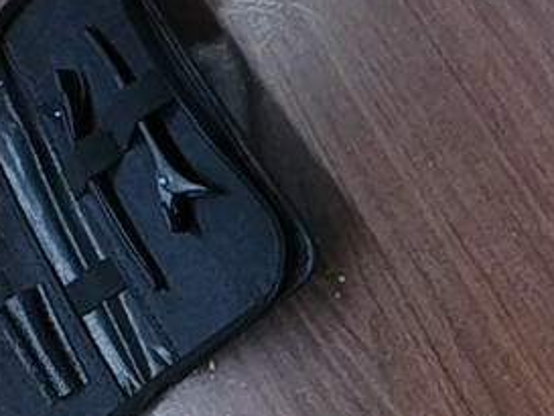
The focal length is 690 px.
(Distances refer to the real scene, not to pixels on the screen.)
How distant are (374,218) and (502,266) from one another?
0.206ft

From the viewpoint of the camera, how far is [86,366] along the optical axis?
0.317m

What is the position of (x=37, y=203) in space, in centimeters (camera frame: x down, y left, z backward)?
(-0.1, 12.1, -33.6)

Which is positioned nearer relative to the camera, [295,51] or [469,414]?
[469,414]

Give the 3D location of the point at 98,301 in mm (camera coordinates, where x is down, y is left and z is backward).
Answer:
(45, 85, -320)

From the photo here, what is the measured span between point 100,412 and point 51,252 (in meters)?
0.081

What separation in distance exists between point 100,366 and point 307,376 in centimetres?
9.8

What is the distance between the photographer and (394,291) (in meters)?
0.307

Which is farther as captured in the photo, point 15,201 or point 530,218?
point 15,201

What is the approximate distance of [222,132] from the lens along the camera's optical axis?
294mm

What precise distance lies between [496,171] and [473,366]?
9.0 cm

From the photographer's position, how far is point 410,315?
303 mm

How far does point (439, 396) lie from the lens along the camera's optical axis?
0.294 meters

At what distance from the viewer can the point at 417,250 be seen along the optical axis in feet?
1.010

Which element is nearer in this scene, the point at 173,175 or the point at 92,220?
the point at 173,175

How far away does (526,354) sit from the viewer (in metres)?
0.291

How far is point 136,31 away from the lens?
0.312m

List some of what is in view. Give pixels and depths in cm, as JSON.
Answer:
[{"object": "black clip", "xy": [165, 159], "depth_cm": 29.6}]
